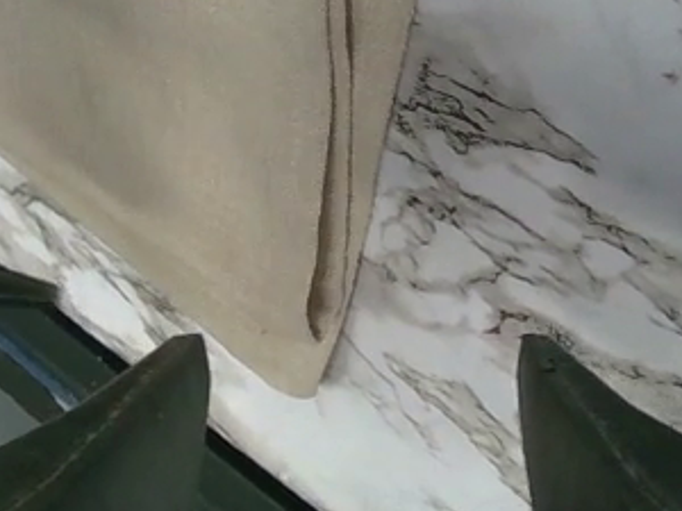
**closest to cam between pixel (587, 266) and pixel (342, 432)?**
pixel (587, 266)

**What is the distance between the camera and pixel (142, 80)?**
approximately 24.1 centimeters

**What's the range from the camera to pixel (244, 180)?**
approximately 23.7 centimeters

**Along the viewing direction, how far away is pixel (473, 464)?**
approximately 24.6 centimeters

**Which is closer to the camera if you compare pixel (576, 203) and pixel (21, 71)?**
pixel (576, 203)

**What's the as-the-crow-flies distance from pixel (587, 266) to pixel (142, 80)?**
approximately 13.1 centimeters

